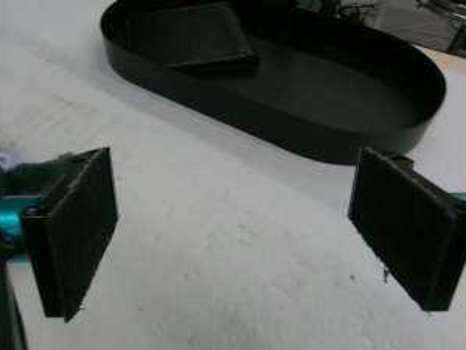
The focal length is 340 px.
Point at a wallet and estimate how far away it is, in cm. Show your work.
Location: (191, 38)
Opposite edges: (127, 41), (245, 34)
Size in pixels = √((245 - 127)² + (41 - 34)²) = 118 px
Physical size ≈ 10.8 cm
Depth = focal length · physical size / size in pixels = 340 · 10.8 / 118 = 31.1 cm
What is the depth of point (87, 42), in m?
0.33
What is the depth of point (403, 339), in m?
0.15
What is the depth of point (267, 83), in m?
0.29
